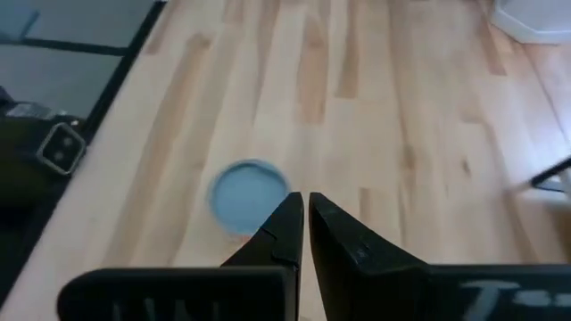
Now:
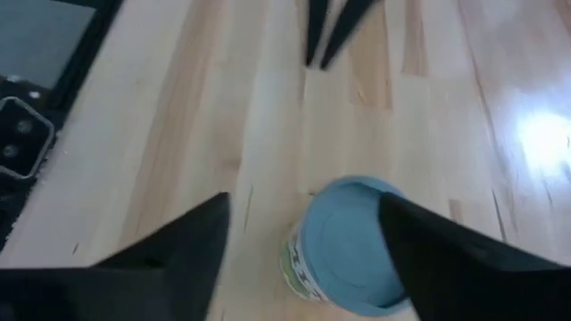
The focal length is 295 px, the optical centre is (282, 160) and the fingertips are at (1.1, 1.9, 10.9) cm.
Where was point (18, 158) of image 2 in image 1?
[62, 161]
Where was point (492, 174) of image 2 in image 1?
[399, 169]
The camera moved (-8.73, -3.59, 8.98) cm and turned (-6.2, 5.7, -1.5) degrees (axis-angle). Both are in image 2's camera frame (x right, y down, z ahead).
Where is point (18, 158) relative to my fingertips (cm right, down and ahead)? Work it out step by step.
Match in image 1: (62, 161)
Lens distortion: small
With the camera's turn undone = (62, 161) rotated by (6.2, -5.7, 1.5) degrees = (11, 121)
Disparity in y = 121 - 158 = -37 px
Pixels from centre = 121 - 160 = -39 px
Depth = (focal length * move down - pixels from centre * move ahead) / disparity = (295 * (-3.59) - (-39) * 8.98) / (-37) = (-1059.05 - (-350.22)) / (-37) = -708.83 / (-37) = 19.2 cm
Right of the camera: about -17.5 cm
Down from the camera: about -0.2 cm
Offset = (right, down, depth) - fingertips = (-17.5, -0.2, 19.2) - (1.1, 1.9, 10.9) = (-18.6, -2.1, 8.3) cm
Would the fingertips close on that exact spot? no
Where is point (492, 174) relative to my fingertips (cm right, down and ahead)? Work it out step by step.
Match in image 1: (399, 169)
Lens distortion: small
With the camera's turn undone = (399, 169) rotated by (6.2, -5.7, 1.5) degrees = (367, 140)
Disparity in x = 367 - 492 = -125 px
Pixels from centre = 367 - 282 = 85 px
Depth = (focal length * move right - pixels from centre * move ahead) / disparity = (295 * (-8.73) - 85 * 8.98) / (-125) = (-2575.35 - 763.3) / (-125) = -3338.65 / (-125) = 26.7 cm
Right of the camera: about 19.2 cm
Down from the camera: about 1.2 cm
Offset = (right, down, depth) - fingertips = (19.2, 1.2, 26.7) - (1.1, 1.9, 10.9) = (18.1, -0.7, 15.8) cm
Would the fingertips close on that exact spot? no
